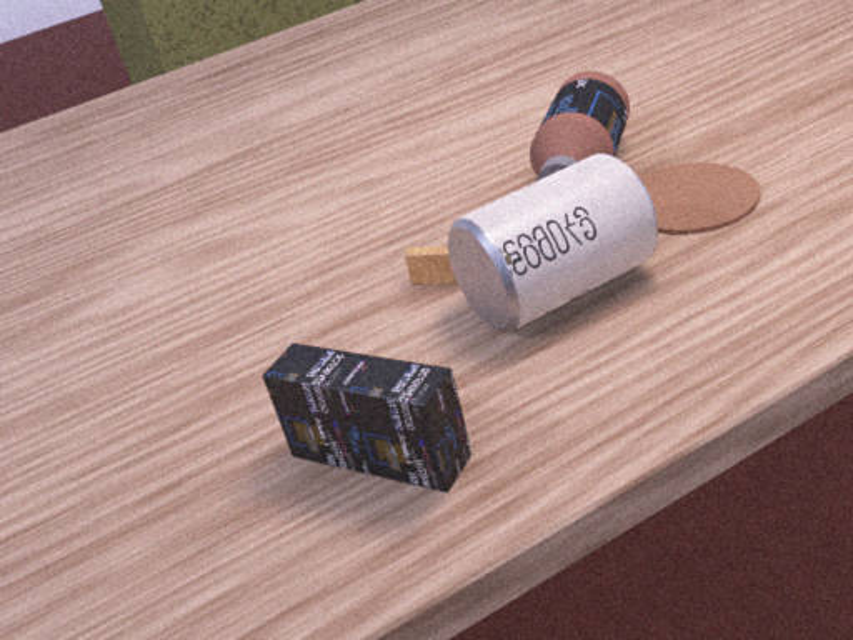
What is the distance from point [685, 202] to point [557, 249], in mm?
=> 157
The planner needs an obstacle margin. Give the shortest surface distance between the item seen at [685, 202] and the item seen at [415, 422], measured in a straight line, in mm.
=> 231
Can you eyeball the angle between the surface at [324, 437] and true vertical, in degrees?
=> 0
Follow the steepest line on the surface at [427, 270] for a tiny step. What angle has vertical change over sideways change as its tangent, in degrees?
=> 90
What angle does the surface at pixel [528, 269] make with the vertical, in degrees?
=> 22
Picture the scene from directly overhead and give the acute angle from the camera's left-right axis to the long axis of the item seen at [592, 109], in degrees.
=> 71
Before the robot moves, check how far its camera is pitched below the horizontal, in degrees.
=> 33
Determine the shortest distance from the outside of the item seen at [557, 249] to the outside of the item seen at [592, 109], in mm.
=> 27
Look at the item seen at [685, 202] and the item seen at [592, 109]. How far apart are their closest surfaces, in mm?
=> 15
